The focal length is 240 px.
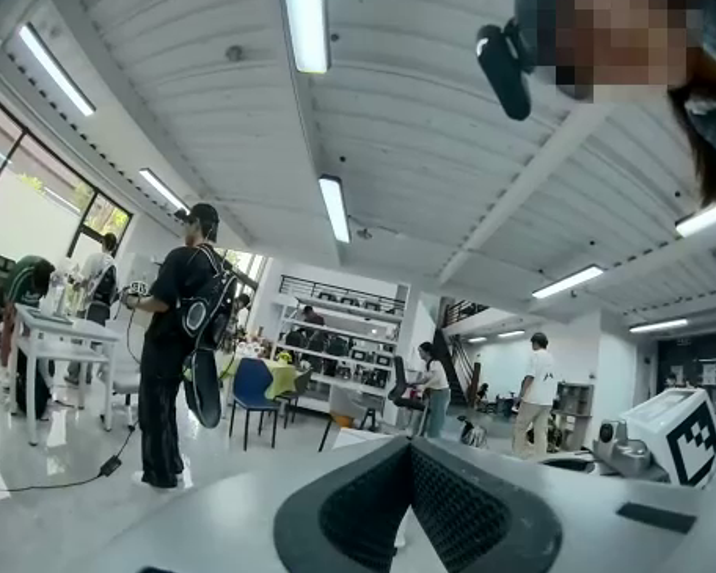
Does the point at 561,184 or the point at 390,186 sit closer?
the point at 561,184

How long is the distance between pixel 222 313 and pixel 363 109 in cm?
179.8

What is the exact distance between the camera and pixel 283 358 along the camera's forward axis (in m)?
3.13

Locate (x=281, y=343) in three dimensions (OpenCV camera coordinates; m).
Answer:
(-1.210, 0.855, 3.636)

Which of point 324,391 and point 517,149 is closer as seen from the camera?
point 517,149

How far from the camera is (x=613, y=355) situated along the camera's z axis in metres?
2.91

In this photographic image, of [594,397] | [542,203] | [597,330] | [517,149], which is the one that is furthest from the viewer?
[597,330]

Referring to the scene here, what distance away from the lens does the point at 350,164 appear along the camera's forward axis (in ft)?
7.77

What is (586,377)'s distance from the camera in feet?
10.06

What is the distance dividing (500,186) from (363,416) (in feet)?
8.35

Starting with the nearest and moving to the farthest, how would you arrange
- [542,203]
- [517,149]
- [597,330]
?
[517,149] → [542,203] → [597,330]

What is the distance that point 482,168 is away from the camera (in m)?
1.88

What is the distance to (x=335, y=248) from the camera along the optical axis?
3.95 meters

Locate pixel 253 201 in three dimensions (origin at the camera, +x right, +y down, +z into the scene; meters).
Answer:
(-1.512, -1.236, 3.376)

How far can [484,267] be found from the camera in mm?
3482

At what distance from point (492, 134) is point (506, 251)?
1816 mm

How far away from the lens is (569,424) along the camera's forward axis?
2770mm

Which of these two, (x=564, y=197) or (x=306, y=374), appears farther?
(x=306, y=374)

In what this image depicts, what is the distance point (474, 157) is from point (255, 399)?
3037 mm

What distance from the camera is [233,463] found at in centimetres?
151.3

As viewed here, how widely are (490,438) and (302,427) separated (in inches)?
126.87

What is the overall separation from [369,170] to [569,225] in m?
2.23

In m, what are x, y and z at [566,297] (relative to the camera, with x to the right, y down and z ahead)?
(3.877, 0.064, 3.426)
